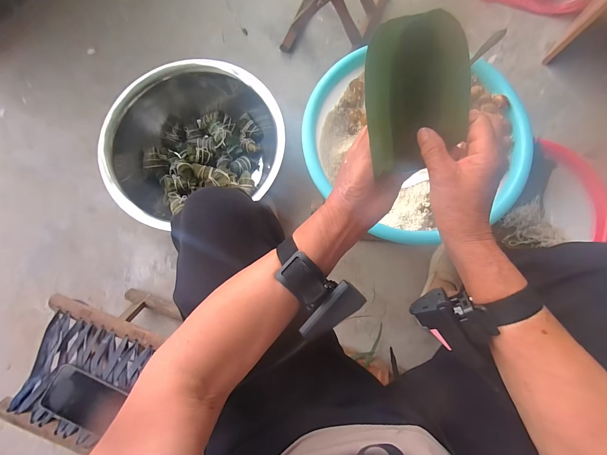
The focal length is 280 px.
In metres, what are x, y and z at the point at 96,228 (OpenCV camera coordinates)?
(-0.601, 0.003, 0.824)

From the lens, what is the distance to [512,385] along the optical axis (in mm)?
262

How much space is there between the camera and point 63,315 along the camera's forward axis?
524mm

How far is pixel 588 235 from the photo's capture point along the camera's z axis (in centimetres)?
71.0

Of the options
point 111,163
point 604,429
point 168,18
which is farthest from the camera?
point 168,18

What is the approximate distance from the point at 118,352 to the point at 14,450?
58.8 cm

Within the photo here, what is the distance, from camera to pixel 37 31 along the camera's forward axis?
3.168 feet

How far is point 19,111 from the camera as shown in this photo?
2.979ft

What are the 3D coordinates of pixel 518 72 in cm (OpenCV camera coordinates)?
(69.5, -50.0, 91.6)

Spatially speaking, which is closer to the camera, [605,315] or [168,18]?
[605,315]

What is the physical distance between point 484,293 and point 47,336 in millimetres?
695

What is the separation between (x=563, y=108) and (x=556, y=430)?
1.033 m

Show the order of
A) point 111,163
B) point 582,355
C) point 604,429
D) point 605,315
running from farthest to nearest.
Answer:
point 111,163 → point 605,315 → point 582,355 → point 604,429

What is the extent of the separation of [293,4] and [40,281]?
3.797 feet

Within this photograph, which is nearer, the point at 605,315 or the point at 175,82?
the point at 605,315

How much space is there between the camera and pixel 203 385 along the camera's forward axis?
0.236 m

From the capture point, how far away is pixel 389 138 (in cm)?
27.6

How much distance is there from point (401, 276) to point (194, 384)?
2.156ft

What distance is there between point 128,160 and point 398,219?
69.6cm

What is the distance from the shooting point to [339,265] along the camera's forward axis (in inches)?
30.75

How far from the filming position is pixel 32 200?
86.7 cm

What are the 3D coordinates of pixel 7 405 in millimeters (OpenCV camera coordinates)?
(-531, 319, 508)

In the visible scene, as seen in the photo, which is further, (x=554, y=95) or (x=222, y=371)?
(x=554, y=95)
